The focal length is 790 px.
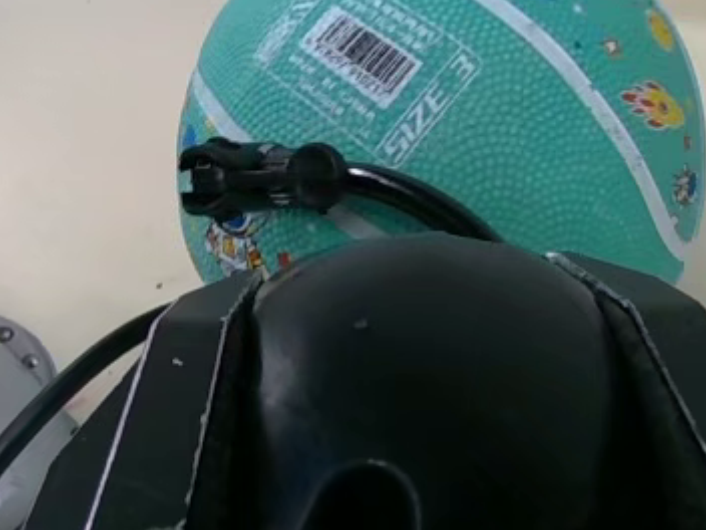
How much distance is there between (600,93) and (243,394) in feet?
0.582

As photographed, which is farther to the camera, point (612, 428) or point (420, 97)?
point (420, 97)

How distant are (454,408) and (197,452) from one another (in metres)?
0.021

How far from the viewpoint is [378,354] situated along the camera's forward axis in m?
0.067

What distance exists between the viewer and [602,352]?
0.071 metres

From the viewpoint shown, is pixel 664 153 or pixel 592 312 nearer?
pixel 592 312

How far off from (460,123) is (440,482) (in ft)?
0.521

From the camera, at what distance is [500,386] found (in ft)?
0.215

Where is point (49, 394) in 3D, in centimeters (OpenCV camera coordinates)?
(-7.3, 3.1, 18.7)

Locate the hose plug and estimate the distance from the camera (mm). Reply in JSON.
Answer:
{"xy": [261, 179], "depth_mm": 197}

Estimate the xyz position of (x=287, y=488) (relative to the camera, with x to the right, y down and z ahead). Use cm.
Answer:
(-0.5, 1.8, 6.4)

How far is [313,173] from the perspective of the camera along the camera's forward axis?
0.195m

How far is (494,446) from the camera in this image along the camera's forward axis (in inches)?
2.50

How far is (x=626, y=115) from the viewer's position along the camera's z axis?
223mm

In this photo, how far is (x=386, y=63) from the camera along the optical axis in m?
0.213

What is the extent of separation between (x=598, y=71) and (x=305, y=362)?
0.179 m

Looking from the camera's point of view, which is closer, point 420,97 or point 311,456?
point 311,456

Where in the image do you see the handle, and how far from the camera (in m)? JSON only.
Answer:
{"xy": [422, 410], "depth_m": 0.064}

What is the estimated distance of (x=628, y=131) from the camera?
0.732ft
